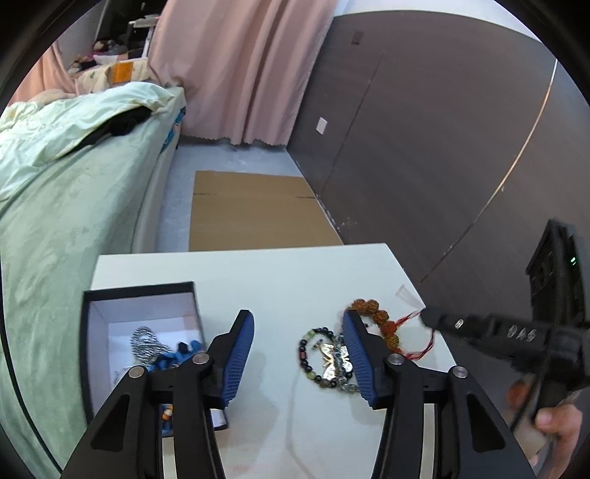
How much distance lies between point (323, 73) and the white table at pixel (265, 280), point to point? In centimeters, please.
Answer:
144.8 cm.
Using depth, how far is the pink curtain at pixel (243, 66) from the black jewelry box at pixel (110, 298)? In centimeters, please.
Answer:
146.6 cm.
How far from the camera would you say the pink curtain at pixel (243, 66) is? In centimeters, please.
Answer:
99.0 cm.
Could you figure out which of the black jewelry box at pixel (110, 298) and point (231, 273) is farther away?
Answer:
Point (231, 273).
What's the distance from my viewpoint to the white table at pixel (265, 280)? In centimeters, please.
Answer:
26.2 cm.
